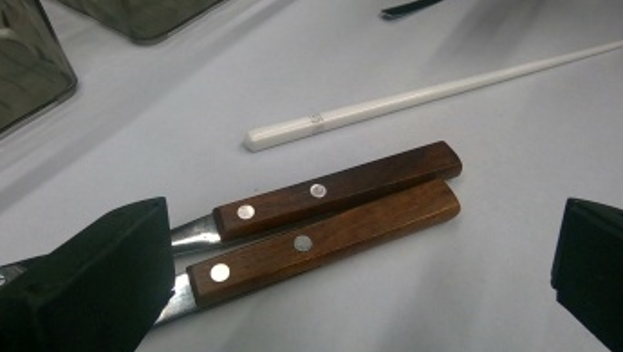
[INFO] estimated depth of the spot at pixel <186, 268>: 5 inches
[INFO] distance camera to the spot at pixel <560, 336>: 5 inches
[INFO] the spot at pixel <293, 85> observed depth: 8 inches
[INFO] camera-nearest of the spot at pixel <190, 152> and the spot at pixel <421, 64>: The spot at pixel <190, 152>
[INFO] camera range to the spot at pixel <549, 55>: 9 inches
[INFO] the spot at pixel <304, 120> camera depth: 7 inches
